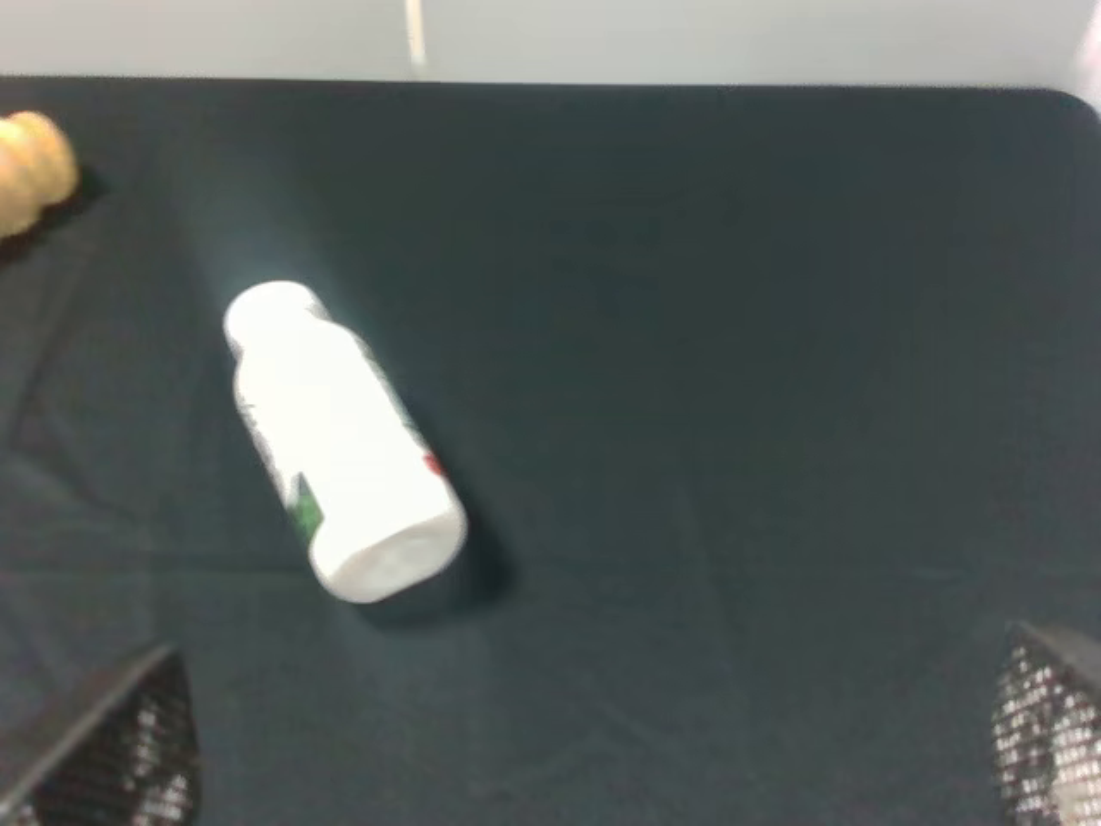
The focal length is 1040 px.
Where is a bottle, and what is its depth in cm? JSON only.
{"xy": [372, 506], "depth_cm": 36.7}
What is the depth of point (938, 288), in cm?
51.0
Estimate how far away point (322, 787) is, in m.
0.345
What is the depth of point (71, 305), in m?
0.493
